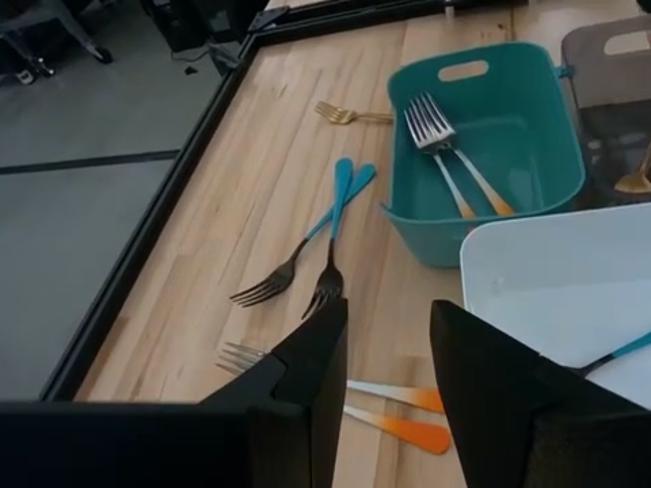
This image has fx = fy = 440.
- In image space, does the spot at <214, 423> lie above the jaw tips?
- No.
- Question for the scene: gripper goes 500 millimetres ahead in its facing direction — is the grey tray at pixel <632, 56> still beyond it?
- no
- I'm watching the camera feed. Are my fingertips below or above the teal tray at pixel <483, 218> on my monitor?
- The fingertips appear below the teal tray at pixel <483, 218> in the picture.
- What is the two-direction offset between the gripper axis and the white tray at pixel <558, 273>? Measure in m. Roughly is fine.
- Go 0.13 metres right and 0.07 metres down.
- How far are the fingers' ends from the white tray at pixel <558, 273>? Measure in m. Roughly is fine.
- Looks like 0.25 metres.
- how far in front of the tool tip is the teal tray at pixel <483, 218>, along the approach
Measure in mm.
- Approx. 187 millimetres.
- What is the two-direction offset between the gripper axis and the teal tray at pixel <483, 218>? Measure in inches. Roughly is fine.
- Shift 3 inches right and 1 inch down.
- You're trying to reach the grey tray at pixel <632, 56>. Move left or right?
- It's right for the grey tray at pixel <632, 56>.
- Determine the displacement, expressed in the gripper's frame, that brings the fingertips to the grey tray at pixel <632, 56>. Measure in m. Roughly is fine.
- The gripper should go 0.24 metres right, 0.08 metres up and 0.34 metres forward.
